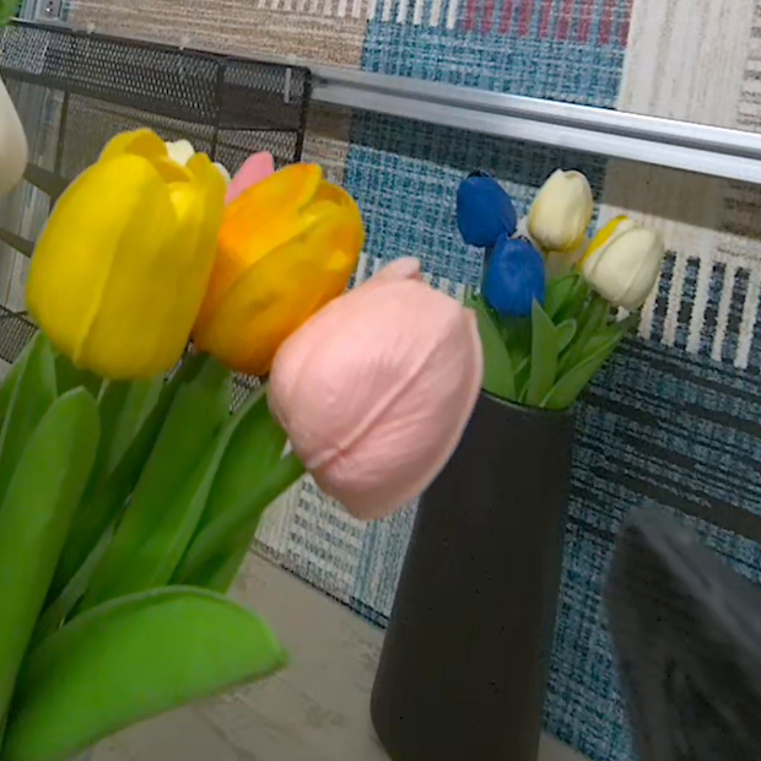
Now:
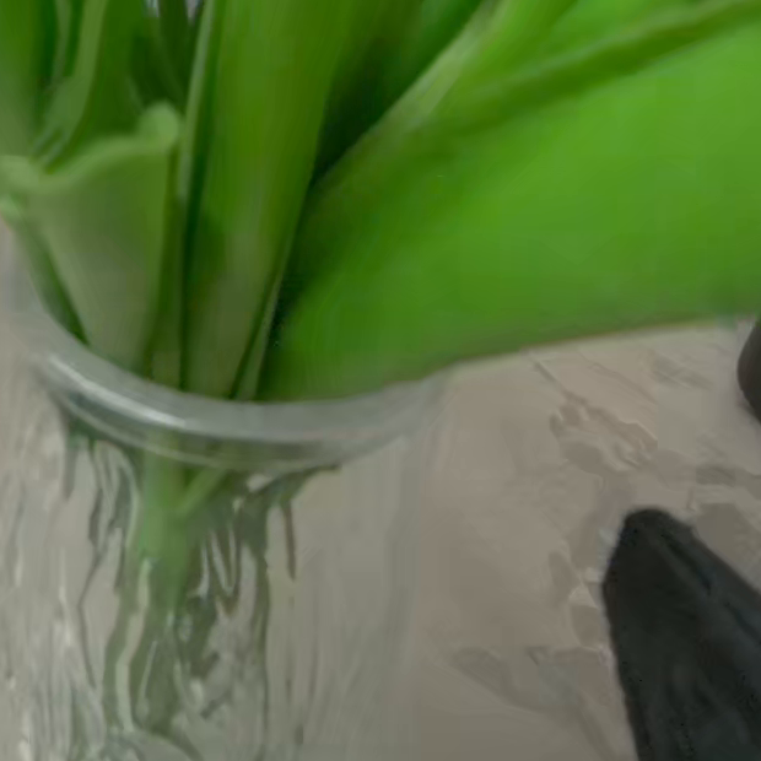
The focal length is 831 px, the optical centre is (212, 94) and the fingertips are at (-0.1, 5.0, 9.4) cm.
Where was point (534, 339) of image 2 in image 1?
[124, 723]
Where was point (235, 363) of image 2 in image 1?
out of view
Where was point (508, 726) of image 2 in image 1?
out of view
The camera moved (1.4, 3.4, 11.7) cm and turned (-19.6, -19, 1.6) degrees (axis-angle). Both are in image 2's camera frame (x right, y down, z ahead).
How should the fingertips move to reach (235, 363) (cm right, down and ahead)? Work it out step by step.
In image 1: out of view, so can't triangulate
Depth ≈ 10.0 cm
Right of the camera ≈ 0.3 cm
Down from the camera ≈ 3.0 cm
From the fingertips = (right, down, depth) - fingertips = (0.3, 3.0, 10.0) - (-0.1, 5.0, 9.4) = (0.4, -2.0, 0.6) cm
Between the fingers? maybe
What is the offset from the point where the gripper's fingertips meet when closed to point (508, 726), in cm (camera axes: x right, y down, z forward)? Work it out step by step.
In image 1: out of view, so can't triangulate
Depth ≈ 26.5 cm
Right of the camera ≈ 9.5 cm
Down from the camera ≈ 18.9 cm
From the fingertips = (right, down, depth) - fingertips = (9.5, 18.9, 26.5) - (-0.1, 5.0, 9.4) = (9.6, 13.9, 17.1) cm
Between the fingers? no
